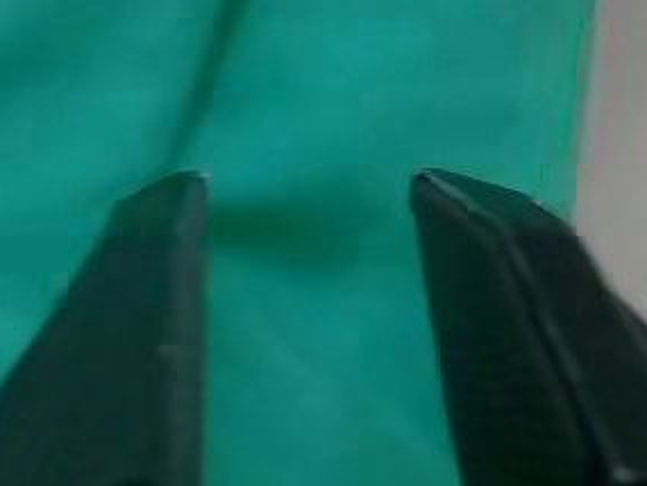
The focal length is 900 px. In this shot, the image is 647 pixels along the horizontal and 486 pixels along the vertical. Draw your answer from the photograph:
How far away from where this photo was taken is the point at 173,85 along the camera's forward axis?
106 mm

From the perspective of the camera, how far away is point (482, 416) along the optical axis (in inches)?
3.19

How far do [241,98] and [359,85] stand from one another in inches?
0.61

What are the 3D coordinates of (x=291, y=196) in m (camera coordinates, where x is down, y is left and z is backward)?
(-0.006, 0.004, -0.109)

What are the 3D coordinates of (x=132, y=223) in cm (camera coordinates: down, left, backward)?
(-0.2, 1.7, -7.8)

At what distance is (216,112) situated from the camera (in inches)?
4.42

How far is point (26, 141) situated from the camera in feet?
0.32

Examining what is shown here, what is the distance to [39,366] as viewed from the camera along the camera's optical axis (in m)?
0.07

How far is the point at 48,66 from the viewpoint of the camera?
100 millimetres

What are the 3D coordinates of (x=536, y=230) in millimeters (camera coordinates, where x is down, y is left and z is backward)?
(-1, -18, -80)

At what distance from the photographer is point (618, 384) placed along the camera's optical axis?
6.8 cm

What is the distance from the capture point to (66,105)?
0.328 ft

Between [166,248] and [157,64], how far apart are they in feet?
0.12

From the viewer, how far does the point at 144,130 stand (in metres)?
0.10
